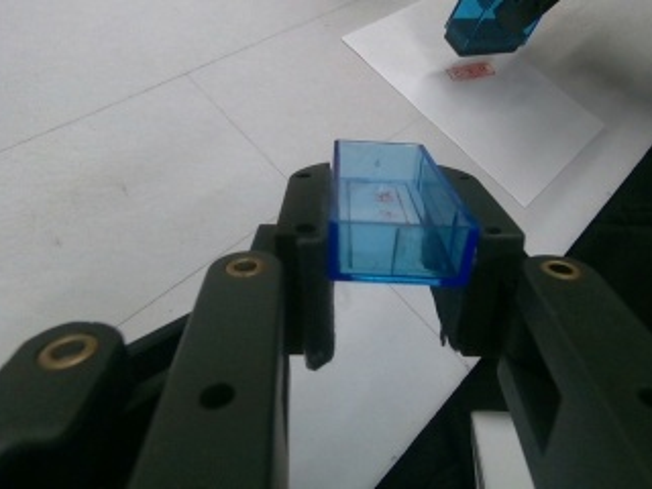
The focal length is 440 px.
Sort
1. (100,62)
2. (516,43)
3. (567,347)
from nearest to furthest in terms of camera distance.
(567,347) → (100,62) → (516,43)

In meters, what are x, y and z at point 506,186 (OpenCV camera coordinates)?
(0.100, -0.032, 0.240)

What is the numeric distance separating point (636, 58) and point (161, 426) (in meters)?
0.415

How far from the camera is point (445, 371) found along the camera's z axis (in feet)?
0.608

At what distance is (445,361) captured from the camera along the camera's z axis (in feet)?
0.615

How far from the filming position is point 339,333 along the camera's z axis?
0.184m

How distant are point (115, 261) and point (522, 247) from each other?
154 mm

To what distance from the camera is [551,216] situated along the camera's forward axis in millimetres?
238

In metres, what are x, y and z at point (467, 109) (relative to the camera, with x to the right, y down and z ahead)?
(0.085, -0.081, 0.262)

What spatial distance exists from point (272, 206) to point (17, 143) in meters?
0.110

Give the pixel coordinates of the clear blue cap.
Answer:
[396,210]

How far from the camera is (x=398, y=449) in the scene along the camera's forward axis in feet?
0.550

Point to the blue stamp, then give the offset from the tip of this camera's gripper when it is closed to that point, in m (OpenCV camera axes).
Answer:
(487, 23), offset (0.078, -0.117, 0.129)

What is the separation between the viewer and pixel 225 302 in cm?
6.9

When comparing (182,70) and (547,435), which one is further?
(182,70)

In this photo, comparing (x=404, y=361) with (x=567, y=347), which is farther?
(x=404, y=361)

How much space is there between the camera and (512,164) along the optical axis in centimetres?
24.9

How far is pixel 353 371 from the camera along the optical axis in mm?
178

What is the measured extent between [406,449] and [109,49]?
23.2 centimetres

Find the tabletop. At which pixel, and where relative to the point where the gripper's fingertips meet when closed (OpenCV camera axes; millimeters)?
(68, 153), offset (-121, -35, 88)
